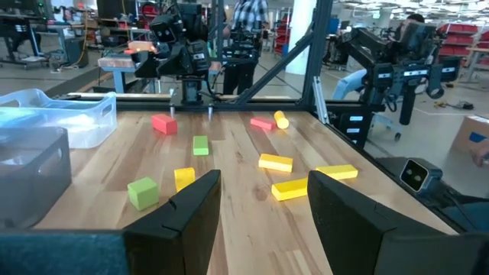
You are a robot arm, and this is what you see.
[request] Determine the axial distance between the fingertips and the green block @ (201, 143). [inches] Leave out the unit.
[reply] 15.0
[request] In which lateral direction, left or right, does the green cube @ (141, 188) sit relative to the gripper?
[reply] left
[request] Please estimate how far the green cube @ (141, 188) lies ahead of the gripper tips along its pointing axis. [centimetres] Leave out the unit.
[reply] 19.8
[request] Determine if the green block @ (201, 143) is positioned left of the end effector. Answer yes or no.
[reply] Yes
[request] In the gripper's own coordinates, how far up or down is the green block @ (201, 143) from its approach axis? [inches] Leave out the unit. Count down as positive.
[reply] 5.0
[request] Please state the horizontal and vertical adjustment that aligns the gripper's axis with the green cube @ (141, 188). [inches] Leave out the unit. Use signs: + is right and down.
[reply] [-6.1, 4.8]
